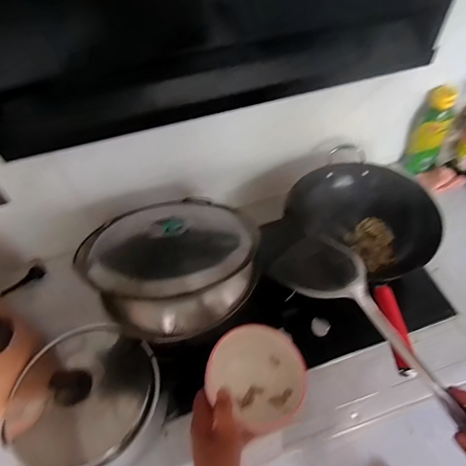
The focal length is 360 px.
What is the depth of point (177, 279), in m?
0.65
